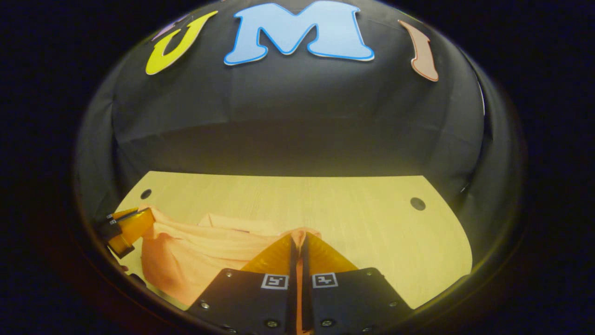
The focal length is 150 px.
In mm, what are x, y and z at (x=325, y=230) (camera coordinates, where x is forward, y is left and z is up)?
(267, -53, -130)

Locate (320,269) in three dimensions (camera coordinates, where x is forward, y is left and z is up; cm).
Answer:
(7.8, -1.4, -7.4)

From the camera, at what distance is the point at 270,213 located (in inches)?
11.88

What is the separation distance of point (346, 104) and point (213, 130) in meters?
0.334

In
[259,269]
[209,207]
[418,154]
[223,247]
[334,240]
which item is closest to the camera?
[259,269]

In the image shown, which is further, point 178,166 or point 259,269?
point 178,166

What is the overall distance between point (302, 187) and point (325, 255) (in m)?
0.280

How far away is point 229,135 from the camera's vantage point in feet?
1.100

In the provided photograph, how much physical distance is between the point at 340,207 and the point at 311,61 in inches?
14.84

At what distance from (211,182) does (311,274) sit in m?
0.402

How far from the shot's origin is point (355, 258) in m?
0.207

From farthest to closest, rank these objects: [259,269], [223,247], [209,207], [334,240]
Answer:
[209,207] → [334,240] → [223,247] → [259,269]

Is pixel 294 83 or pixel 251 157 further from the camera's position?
pixel 251 157

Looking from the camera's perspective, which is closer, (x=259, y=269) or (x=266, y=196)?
(x=259, y=269)

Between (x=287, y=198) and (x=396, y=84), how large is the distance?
0.431m

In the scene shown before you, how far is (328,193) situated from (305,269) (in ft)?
0.943

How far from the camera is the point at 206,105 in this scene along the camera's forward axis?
11.18 inches

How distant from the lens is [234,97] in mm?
279

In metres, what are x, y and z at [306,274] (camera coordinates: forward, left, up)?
(0.072, -0.005, -0.073)

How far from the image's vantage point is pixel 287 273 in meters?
0.073

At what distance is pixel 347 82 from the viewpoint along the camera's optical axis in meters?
0.262

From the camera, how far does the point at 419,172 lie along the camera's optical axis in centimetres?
41.3

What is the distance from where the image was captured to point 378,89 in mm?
266
